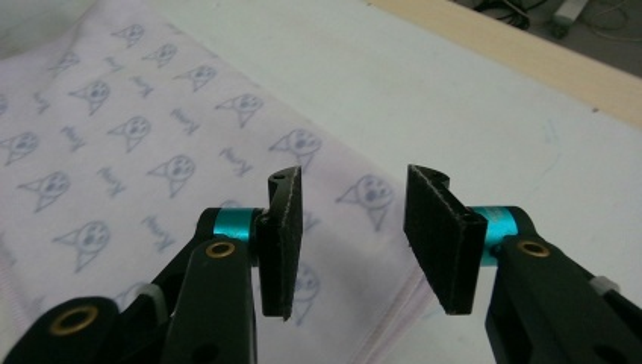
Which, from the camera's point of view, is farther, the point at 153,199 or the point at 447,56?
the point at 447,56

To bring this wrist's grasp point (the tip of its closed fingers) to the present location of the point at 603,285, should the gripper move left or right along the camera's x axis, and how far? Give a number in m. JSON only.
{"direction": "right", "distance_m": 0.044}

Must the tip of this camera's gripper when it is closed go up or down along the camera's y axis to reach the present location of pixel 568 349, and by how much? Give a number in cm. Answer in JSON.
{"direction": "down", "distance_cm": 1.7}

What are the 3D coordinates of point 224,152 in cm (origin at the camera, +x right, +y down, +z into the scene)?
(-5.9, -1.8, 20.3)

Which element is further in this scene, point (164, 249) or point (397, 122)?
point (397, 122)

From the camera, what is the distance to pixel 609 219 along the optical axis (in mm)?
184

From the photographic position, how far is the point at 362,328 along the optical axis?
0.160m

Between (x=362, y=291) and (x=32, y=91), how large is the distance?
11.32 inches

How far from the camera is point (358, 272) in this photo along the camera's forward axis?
16.3cm

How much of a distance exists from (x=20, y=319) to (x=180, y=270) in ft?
0.553

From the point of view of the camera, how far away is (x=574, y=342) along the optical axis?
4.7 cm

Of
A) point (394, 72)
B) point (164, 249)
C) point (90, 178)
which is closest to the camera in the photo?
point (164, 249)

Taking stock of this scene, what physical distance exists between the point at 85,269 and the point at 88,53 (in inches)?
7.57

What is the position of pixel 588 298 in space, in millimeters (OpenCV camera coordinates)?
(45, 19, 55)

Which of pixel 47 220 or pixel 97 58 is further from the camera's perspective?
pixel 97 58

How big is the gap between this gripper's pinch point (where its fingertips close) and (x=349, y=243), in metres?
0.060

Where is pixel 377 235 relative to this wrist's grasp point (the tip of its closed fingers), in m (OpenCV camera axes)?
(0.020, 0.021, 0.054)

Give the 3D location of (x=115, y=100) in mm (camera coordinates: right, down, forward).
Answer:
(-148, -58, 237)

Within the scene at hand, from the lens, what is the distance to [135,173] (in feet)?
0.663

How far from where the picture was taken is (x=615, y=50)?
3.782ft

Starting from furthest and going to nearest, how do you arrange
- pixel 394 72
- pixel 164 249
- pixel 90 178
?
pixel 394 72 > pixel 90 178 > pixel 164 249

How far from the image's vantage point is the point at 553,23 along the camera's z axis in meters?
1.223

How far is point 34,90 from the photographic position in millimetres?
253

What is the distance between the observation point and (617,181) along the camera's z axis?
19.6 centimetres

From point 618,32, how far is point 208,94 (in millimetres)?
1593

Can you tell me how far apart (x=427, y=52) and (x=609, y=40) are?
138.6 centimetres

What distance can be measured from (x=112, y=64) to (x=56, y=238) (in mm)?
147
